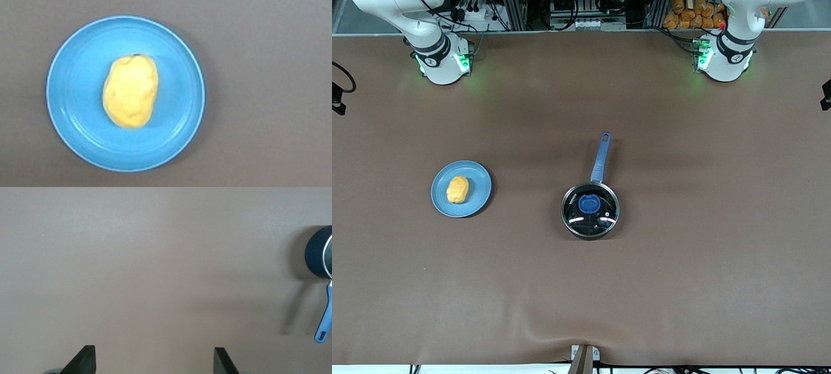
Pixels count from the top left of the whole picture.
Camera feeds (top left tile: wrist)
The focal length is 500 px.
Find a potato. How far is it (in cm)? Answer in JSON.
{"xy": [131, 92], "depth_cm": 59.6}
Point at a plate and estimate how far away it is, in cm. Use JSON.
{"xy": [77, 102], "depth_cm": 63.8}
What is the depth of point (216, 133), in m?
0.654
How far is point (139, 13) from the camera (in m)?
0.627
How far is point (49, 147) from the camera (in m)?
0.656
